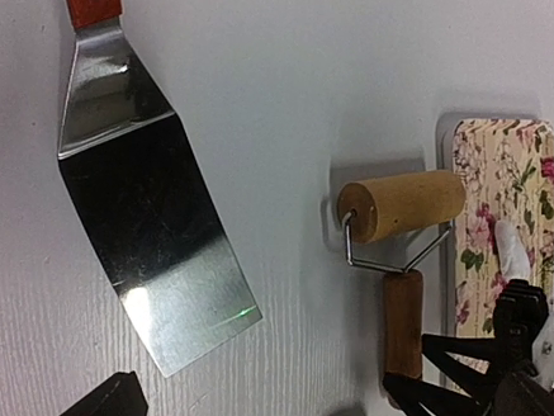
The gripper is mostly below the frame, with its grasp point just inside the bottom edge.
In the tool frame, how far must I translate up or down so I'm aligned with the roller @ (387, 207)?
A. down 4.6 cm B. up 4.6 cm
A
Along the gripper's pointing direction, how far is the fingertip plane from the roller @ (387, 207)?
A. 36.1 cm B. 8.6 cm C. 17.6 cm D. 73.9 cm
C
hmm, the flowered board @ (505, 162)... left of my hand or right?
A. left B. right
B
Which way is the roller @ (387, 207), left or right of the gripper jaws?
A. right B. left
A
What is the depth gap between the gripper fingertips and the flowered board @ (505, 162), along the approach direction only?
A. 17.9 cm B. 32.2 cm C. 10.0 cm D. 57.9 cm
B
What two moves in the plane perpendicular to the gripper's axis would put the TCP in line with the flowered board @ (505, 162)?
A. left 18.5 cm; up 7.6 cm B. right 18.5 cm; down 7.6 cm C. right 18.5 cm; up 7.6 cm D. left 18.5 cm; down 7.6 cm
B
